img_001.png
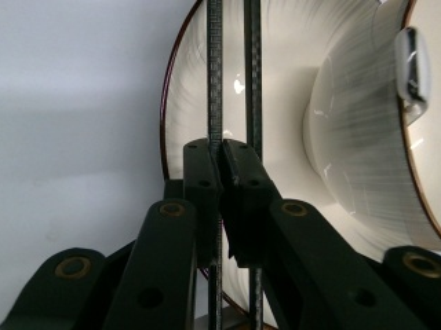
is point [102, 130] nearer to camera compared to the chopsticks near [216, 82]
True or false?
false
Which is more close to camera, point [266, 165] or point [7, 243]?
point [7, 243]
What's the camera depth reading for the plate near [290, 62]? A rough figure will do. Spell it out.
seven inches
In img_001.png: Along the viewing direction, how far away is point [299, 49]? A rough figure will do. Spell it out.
seven inches
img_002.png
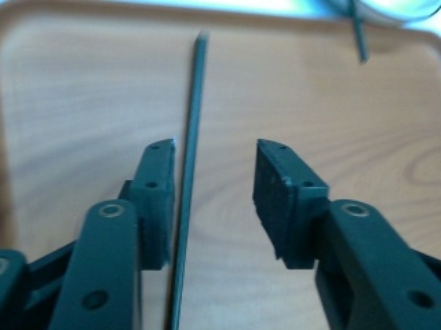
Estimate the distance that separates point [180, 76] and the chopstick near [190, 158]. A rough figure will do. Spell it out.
two inches
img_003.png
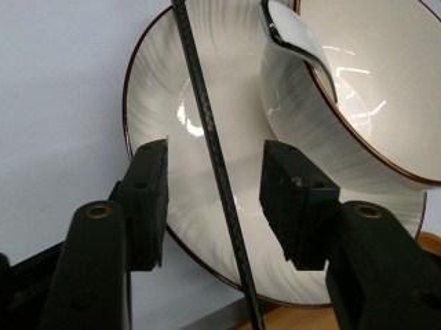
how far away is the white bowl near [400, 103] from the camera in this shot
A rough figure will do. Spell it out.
seven inches
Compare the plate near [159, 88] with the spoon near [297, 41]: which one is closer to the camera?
the spoon
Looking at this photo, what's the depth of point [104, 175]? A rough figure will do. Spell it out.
six inches
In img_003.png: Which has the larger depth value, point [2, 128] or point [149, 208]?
point [2, 128]
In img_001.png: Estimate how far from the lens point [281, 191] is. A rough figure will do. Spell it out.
six inches
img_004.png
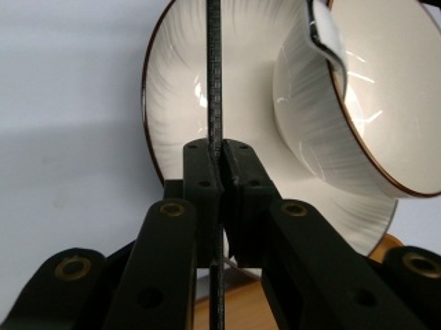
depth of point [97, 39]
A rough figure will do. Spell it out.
six inches
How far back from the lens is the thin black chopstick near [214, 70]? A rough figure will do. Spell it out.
four inches
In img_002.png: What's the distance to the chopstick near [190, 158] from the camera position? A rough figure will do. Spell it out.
six inches
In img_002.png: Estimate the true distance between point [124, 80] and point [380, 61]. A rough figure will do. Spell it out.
eight inches
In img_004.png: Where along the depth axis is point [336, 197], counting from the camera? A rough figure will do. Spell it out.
eight inches
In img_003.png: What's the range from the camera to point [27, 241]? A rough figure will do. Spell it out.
five inches
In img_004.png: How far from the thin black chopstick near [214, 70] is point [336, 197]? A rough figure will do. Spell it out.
five inches
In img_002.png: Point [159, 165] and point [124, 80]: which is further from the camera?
point [124, 80]
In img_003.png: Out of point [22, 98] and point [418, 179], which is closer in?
point [418, 179]
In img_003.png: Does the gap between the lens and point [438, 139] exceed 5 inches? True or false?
true
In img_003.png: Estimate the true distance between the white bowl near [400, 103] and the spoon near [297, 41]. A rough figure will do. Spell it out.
four inches
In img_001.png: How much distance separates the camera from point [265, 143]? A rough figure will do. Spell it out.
six inches
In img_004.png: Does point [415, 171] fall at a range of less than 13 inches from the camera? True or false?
true
